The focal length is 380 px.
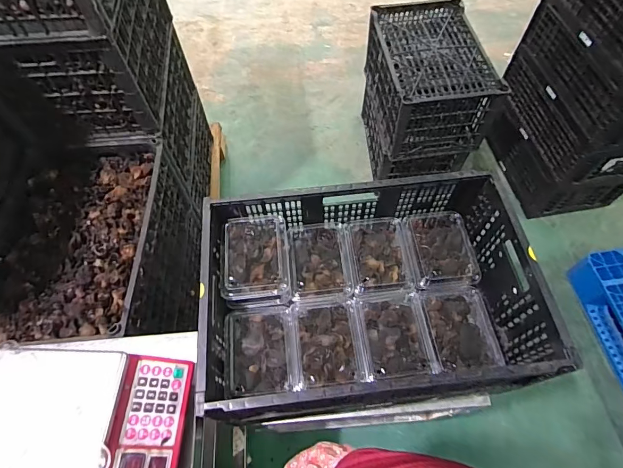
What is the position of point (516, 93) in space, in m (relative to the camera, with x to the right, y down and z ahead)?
(0.862, -0.591, 1.599)

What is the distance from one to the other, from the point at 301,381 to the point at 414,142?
3.383ft

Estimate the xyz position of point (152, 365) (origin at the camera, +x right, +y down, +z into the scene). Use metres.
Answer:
(-0.254, 0.209, 0.606)

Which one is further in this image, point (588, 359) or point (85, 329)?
point (588, 359)

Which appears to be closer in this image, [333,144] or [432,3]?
[432,3]

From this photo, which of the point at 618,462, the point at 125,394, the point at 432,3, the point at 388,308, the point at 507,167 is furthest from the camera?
the point at 507,167

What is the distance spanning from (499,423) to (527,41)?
1413 millimetres

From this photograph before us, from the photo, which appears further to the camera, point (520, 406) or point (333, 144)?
point (333, 144)

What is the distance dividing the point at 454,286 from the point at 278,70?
1747mm

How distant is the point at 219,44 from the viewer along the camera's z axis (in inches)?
88.45

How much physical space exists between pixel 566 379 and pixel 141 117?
1.570 metres

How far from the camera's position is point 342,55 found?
2183 millimetres

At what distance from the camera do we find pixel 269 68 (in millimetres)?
2134

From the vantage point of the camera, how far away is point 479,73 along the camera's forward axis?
128.9 cm

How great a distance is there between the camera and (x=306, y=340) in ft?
2.327

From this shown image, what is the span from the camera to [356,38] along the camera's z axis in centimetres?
224.2

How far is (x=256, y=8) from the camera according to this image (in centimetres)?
240.2

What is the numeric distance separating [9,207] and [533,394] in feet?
5.396

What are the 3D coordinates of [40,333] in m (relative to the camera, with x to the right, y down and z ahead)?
(-0.568, 0.209, 0.797)

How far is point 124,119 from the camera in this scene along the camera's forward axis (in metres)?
0.986

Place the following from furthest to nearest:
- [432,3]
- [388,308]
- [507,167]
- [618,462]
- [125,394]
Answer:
[507,167]
[432,3]
[618,462]
[388,308]
[125,394]

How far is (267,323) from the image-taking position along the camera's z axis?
741 mm

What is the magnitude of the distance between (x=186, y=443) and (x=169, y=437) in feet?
0.107
